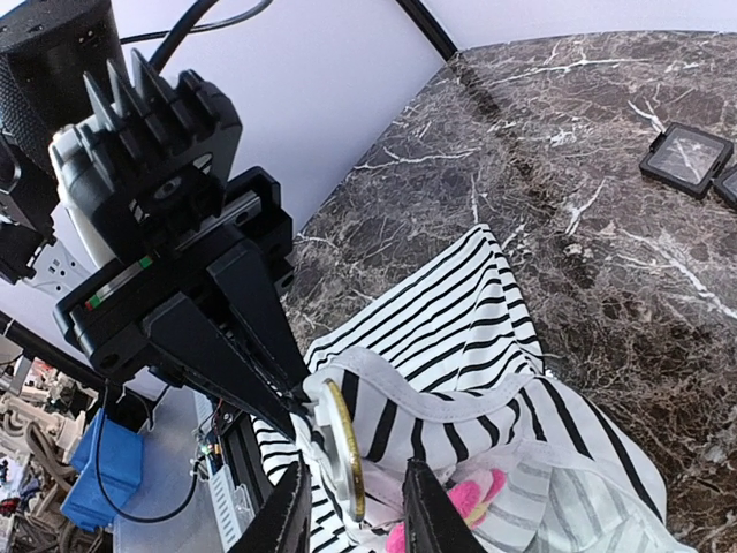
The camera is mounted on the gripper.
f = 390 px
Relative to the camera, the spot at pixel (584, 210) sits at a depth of 31.5 centimeters.
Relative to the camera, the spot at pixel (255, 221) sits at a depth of 16.1 centimeters.
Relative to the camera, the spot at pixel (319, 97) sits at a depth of 68.0 centimeters.
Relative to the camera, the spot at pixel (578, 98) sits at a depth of 39.4 centimeters.
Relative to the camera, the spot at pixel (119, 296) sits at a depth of 11.7 centimeters.
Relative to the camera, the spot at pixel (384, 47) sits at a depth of 70.4 centimeters.
